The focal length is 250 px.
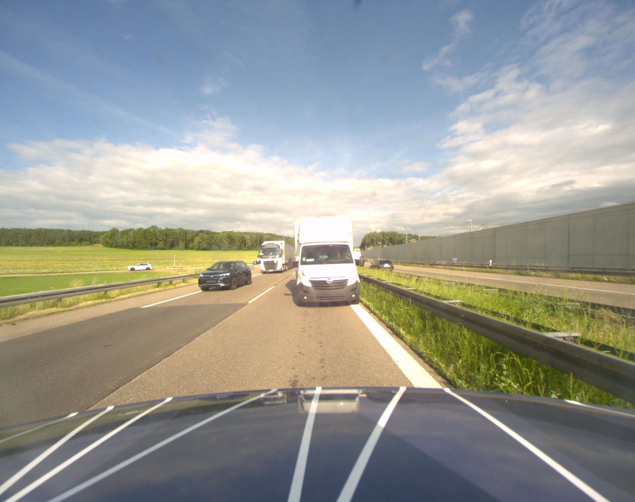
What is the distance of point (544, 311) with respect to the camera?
4.27 m

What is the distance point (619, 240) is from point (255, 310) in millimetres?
29510

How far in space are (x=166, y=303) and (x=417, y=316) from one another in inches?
413

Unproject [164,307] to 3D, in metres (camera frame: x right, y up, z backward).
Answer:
(-6.05, -2.22, -9.76)

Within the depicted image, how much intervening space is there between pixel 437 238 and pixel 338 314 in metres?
49.8

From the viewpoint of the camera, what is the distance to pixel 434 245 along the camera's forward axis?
52531mm

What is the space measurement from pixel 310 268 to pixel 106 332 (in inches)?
218

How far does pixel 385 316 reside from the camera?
605 cm

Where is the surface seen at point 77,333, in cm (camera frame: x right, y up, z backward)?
(-616, -212, -635)

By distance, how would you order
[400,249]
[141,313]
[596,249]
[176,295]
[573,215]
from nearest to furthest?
[141,313] < [176,295] < [596,249] < [573,215] < [400,249]

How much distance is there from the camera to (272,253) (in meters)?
31.0

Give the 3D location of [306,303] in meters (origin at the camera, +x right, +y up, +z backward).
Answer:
(-0.32, -1.54, -7.28)

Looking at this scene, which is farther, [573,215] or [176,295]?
[573,215]

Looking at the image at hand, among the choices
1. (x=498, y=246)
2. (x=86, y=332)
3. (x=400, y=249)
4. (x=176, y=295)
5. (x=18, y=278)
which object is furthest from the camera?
(x=400, y=249)

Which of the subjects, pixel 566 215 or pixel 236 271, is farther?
pixel 566 215

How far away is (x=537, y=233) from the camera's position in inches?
1101

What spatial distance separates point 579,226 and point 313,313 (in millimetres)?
29787

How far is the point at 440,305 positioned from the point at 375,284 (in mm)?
3852

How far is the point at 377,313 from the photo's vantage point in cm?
679

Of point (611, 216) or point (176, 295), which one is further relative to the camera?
point (611, 216)

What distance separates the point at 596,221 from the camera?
22.0 metres

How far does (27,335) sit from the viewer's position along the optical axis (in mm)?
6231

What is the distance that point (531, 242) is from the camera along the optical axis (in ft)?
94.1
